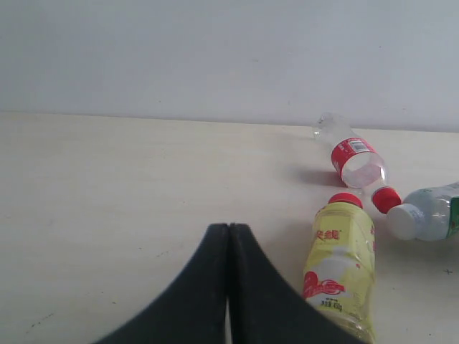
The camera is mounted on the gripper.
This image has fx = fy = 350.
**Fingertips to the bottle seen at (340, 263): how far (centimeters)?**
22.3 centimeters

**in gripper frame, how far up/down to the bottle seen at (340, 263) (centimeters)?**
12.5 centimeters down

